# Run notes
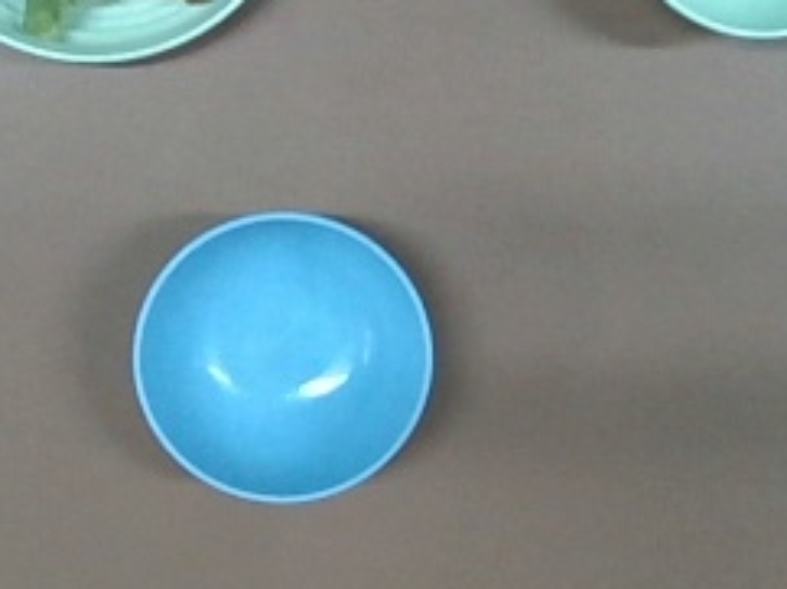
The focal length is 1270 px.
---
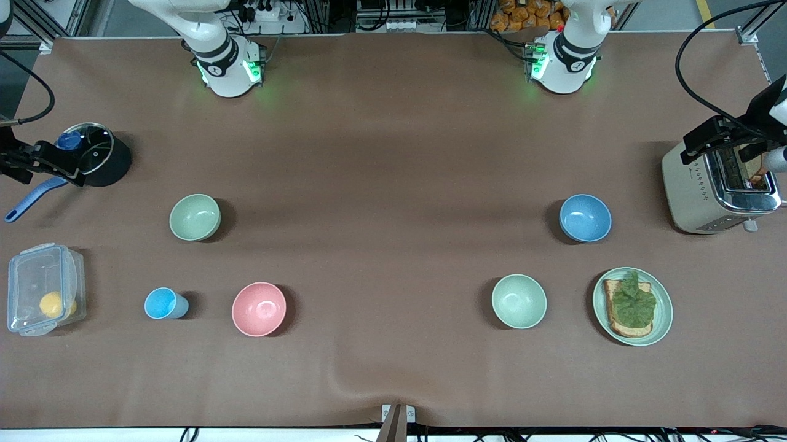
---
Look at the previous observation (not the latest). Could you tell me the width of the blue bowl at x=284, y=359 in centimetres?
About 13.9 centimeters
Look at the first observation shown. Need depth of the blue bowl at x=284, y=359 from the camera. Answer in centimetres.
About 62.1 centimeters
